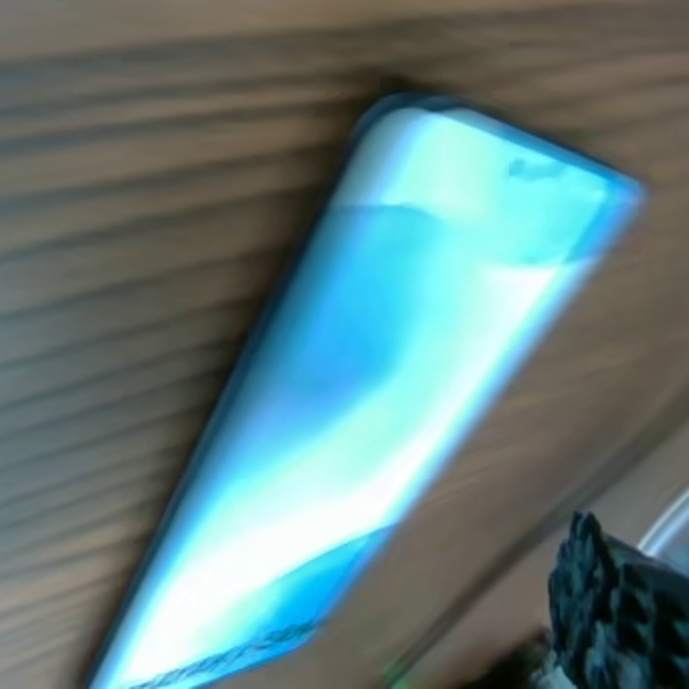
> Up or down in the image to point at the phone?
Up.
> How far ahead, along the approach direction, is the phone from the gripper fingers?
3.5 centimeters.
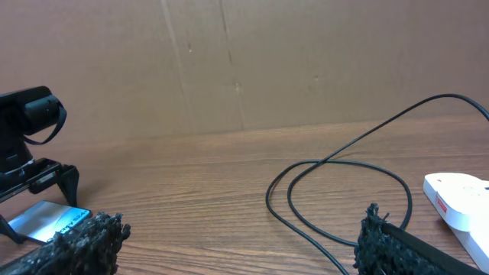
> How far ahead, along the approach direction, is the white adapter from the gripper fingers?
15.6 centimeters.
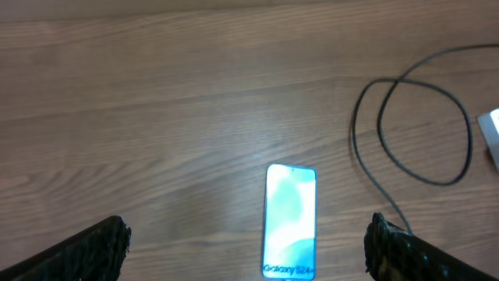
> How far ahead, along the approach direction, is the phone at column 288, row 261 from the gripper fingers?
17.4 centimeters.
